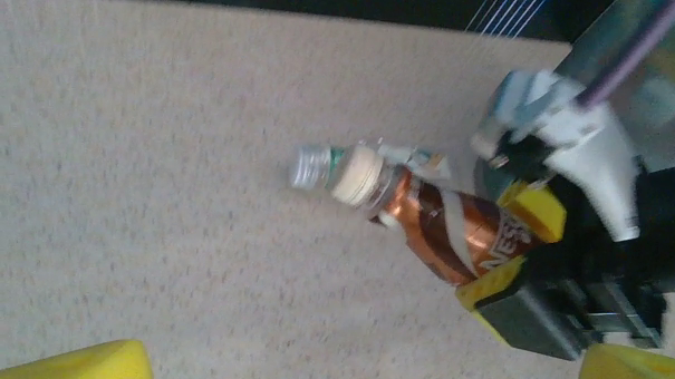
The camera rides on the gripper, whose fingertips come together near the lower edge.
Is the tool tip left of the brown bottle at pixel (441,232)?
yes
Given the gripper's current pointing direction, how far ahead of the fingertips is the brown bottle at pixel (441,232) (meters)? Roughly is fine. Tell me briefly.
Looks like 0.14 metres.
